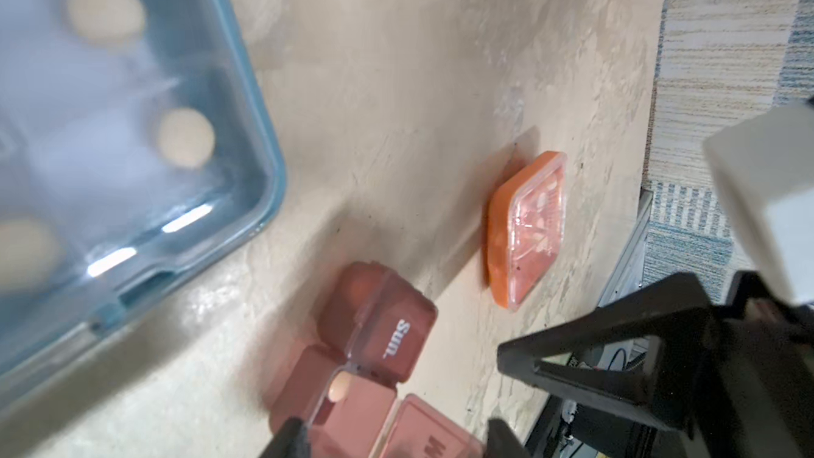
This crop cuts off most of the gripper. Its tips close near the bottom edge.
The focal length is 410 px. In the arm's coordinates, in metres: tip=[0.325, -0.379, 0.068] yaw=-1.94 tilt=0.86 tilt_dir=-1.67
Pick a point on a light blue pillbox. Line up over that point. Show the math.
Light blue pillbox: pixel (24, 108)
Where the gripper would land: (317, 380)
Error right in the picture ≈ -0.048 m
Error up in the picture ≈ 0.071 m
Picture right, in the arm's axes = (cos(yaw), sin(yaw)) = (cos(-1.94), sin(-1.94)) = (-0.361, -0.933)
Picture up, in the arm's axes = (-sin(yaw), cos(yaw)) = (0.933, -0.361)
Move = error right × picture right + error up × picture up = -0.048 × (-0.361, -0.933) + 0.071 × (0.933, -0.361) = (0.084, 0.019) m
Target = tip + move = (0.325, -0.379) + (0.084, 0.019) = (0.409, -0.360) m
Distance to move = √(0.084² + 0.019²) = 0.086 m
Lined up before moving (within 0.02 m)? 0.086 ≥ 0.02, so no
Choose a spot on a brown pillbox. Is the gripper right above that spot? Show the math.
Brown pillbox: pixel (372, 336)
Where the gripper would land: (317, 380)
Error right in the picture ≈ 0.018 m
Error up in the picture ≈ 0.006 m
Picture right, in the arm's axes = (cos(yaw), sin(yaw)) = (cos(-1.94), sin(-1.94)) = (-0.361, -0.933)
Picture up, in the arm's axes = (-sin(yaw), cos(yaw)) = (0.933, -0.361)
Move = error right × picture right + error up × picture up = 0.018 × (-0.361, -0.933) + 0.006 × (0.933, -0.361) = (-0.001, -0.019) m
Target = tip + move = (0.325, -0.379) + (-0.001, -0.019) = (0.324, -0.398) m
Distance to move = √((-0.001)² + (-0.019)²) = 0.019 m
Lined up (within 0.02 m)? 0.019 < 0.02, so yes
